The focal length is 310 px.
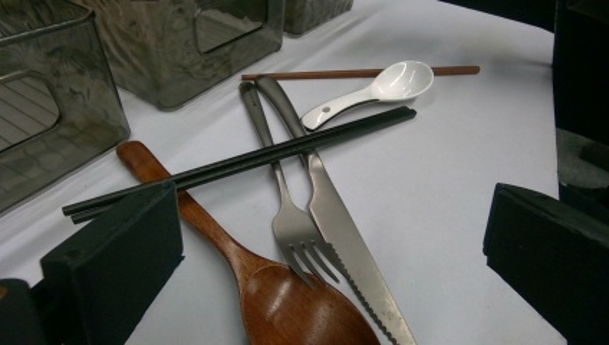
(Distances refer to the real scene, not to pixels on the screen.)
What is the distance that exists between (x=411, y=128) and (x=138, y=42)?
0.660 feet

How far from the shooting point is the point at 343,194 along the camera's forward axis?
19.0 cm

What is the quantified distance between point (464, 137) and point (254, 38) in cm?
19.2

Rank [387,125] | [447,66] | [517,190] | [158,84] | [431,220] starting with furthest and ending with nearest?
[447,66] → [387,125] → [158,84] → [431,220] → [517,190]

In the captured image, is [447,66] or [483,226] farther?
[447,66]

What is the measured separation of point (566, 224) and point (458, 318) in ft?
0.34

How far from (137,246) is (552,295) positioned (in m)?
0.09

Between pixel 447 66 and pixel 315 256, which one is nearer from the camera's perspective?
pixel 315 256

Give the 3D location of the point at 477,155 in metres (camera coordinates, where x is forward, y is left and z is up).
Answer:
(0.232, -0.131, 0.012)

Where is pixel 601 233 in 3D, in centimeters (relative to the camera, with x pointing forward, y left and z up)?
(5.9, -5.7, -1.2)

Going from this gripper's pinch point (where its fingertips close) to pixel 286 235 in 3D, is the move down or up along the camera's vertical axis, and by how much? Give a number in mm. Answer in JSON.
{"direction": "down", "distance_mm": 26}

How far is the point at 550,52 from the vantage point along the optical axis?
398 millimetres

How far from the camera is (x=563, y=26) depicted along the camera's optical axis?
32.7 cm

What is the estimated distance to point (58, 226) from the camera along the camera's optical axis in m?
0.15

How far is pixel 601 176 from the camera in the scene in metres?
1.23

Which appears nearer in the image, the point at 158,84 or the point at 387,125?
the point at 158,84

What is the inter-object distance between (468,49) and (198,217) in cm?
37.6

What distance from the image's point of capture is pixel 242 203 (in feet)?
0.58

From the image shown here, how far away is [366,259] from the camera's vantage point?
15.9 centimetres

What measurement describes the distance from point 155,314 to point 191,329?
0.02 m

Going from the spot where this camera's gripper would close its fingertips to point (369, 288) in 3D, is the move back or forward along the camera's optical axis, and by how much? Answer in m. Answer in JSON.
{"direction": "forward", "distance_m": 0.036}

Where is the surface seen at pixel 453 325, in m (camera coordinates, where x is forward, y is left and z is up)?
(0.142, -0.069, -0.071)

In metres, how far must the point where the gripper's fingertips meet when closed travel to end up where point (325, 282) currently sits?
0.05

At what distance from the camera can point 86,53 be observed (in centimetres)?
15.4

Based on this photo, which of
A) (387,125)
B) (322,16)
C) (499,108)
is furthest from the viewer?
(322,16)

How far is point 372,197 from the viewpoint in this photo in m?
0.19

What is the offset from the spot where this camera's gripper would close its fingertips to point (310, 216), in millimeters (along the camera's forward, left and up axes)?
(62, 6, -18)
